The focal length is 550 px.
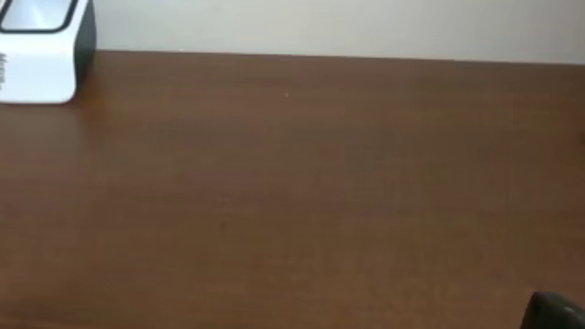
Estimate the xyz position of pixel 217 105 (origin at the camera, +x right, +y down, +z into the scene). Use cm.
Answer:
(-7.3, -5.7, 52.5)

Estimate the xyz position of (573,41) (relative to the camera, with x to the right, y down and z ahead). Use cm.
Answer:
(30.4, -13.5, 62.2)

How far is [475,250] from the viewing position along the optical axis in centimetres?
37.7

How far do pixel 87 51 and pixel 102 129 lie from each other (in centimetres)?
13.6

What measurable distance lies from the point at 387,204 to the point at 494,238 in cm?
7.3

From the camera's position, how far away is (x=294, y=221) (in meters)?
0.390

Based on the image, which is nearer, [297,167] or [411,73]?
[297,167]

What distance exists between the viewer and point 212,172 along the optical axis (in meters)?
0.433

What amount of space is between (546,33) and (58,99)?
0.517 metres

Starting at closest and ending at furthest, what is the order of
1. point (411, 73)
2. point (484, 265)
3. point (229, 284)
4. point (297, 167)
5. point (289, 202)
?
point (229, 284)
point (484, 265)
point (289, 202)
point (297, 167)
point (411, 73)

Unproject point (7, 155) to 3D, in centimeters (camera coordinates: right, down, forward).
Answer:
(-23.8, -0.7, 43.7)

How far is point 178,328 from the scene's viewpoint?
30.9 centimetres

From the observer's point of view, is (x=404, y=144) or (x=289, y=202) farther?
(x=404, y=144)

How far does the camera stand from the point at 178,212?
391 mm

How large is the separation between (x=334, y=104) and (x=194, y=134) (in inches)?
5.70

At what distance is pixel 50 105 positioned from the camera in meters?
0.509

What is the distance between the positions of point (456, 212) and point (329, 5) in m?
0.293

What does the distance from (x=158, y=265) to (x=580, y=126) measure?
1.307 feet

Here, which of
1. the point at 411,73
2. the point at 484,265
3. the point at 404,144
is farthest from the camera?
the point at 411,73

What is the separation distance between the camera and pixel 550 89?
586 millimetres

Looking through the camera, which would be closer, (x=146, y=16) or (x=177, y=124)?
(x=177, y=124)

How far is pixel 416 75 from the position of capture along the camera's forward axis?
601 mm

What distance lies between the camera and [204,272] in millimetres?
344
